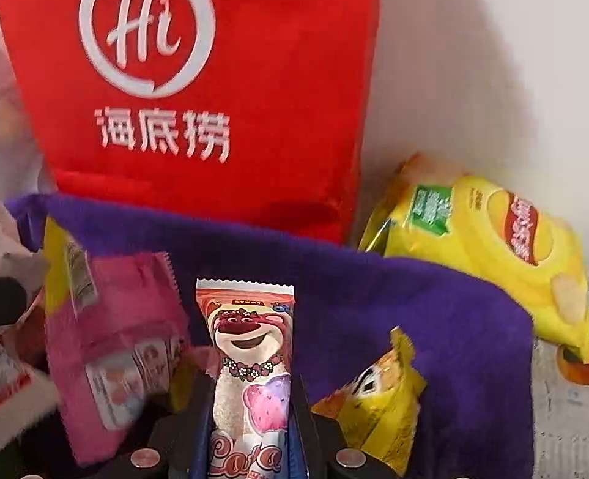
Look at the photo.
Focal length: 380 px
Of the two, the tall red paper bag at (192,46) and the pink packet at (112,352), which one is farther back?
The tall red paper bag.
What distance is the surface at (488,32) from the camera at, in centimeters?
21.5 centimeters.
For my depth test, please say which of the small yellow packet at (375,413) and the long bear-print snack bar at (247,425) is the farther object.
The small yellow packet.
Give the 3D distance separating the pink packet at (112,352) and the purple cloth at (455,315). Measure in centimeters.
17.2 centimeters.
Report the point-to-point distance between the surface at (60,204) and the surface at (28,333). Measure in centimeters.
14.7 centimeters.
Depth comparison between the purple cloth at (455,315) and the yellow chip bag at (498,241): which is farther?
The yellow chip bag.
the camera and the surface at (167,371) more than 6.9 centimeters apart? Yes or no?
Yes.
